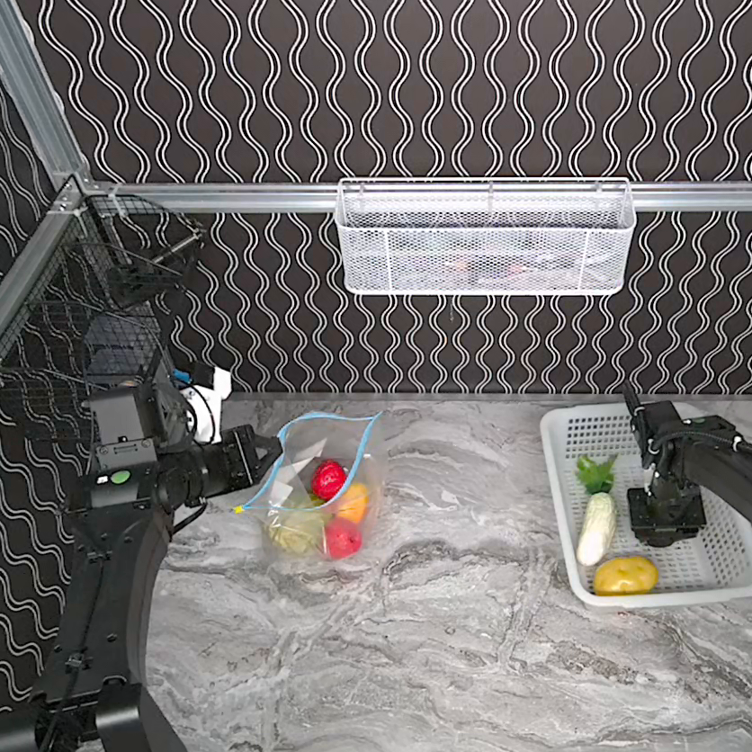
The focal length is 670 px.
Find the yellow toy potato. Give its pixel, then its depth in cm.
(618, 577), 93.5 cm
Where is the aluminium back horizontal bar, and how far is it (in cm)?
(101, 199), 92.6 cm
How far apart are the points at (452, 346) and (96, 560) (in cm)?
78.4
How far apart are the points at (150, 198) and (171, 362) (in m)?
0.33
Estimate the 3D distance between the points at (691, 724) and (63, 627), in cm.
73.2
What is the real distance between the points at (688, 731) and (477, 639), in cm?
29.8
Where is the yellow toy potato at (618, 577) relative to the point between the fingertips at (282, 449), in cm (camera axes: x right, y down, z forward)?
43.7, 17.4, 11.7
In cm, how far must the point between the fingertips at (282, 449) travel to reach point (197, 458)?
13.3
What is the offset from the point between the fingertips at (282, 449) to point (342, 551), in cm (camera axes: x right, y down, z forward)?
4.7, 14.3, 14.6
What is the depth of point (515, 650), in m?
0.93
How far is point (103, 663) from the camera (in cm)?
44.8
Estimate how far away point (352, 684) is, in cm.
89.8
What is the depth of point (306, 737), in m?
0.85
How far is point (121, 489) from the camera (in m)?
0.57
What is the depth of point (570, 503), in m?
1.07
